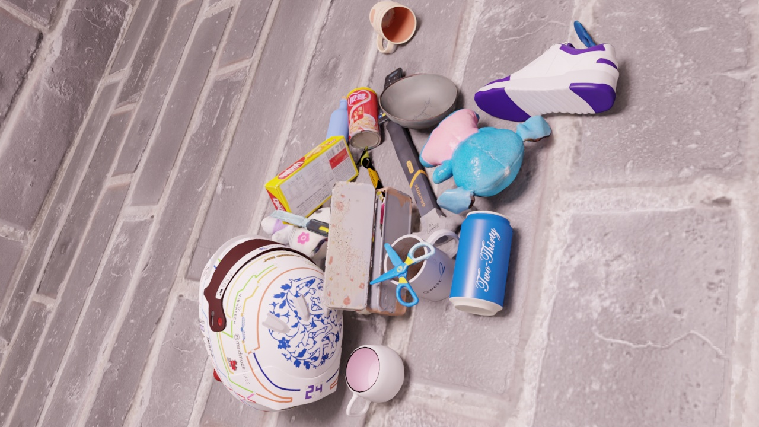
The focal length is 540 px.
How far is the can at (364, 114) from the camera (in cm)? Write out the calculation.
Endpoints: (362, 86), (366, 150)
Actual span ≈ 13.4 cm
Span in pixels = √((366 − 362)² + (150 − 86)²) = 64 px
Depth = focal length × actual span / span in pixels = 540 × 13.4 / 64 = 113.1 cm
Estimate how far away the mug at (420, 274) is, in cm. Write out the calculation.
Endpoints: (382, 267), (454, 267)
Actual span ≈ 11.7 cm
Span in pixels = 454 − 382 = 72 px
Depth = focal length × actual span / span in pixels = 540 × 11.7 / 72 = 87.8 cm
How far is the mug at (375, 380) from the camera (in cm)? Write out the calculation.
Endpoints: (363, 345), (363, 415)
Actual span ≈ 11.2 cm
Span in pixels = 415 − 345 = 70 px
Depth = focal length × actual span / span in pixels = 540 × 11.2 / 70 = 86.4 cm
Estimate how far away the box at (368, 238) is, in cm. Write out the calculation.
Endpoints: (371, 184), (363, 313)
Actual span ≈ 21.7 cm
Span in pixels = √((371 − 363)² + (313 − 184)²) = 129 px
Depth = focal length × actual span / span in pixels = 540 × 21.7 / 129 = 90.8 cm
